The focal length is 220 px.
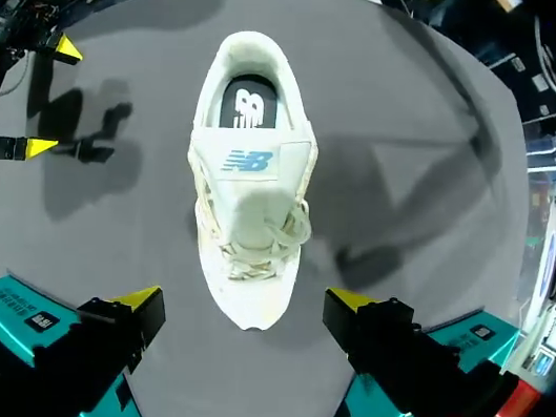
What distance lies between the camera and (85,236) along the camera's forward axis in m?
0.232

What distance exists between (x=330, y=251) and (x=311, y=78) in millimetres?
225

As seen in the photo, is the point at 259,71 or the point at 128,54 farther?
the point at 128,54

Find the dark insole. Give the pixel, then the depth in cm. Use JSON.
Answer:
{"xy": [247, 107], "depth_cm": 21.1}

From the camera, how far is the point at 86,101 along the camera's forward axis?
224mm

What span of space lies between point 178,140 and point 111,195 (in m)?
0.120

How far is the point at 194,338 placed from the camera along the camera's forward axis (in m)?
0.252

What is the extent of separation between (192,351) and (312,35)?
0.493 meters

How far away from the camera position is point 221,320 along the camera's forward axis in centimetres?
25.5

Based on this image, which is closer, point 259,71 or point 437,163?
point 259,71

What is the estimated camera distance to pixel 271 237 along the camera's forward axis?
166 millimetres

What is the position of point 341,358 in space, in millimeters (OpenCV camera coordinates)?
(102, 226, 273)

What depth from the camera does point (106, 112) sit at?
23.0cm

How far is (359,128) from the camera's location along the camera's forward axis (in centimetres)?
26.5

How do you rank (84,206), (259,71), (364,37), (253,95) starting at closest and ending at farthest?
(259,71) → (253,95) → (84,206) → (364,37)

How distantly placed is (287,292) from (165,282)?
6.26 inches

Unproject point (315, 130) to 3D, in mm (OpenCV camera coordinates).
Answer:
(48, -95, 259)

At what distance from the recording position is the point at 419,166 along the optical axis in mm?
275
